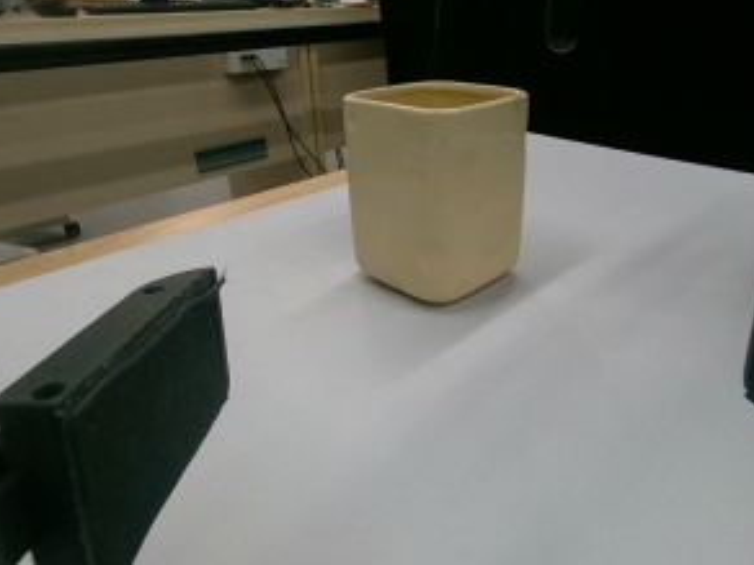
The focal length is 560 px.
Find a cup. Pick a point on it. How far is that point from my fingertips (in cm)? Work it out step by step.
Where the fingertips would meet: pixel (472, 292), depth ≈ 11.4 cm
Cup: pixel (432, 132), depth ≈ 26.6 cm
Forward = object depth − fingertip depth = 26.6 − 11.4 = 15.2 cm
Right of the fingertips ≈ -0.6 cm
Down from the fingertips ≈ -6.5 cm
Distance = √(forward² + right² + down²) = √(15.2² + (-0.6)² + (-6.5)²) = 16.5 cm
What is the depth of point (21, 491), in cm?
5.6
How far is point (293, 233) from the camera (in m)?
0.418
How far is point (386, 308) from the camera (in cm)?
31.4
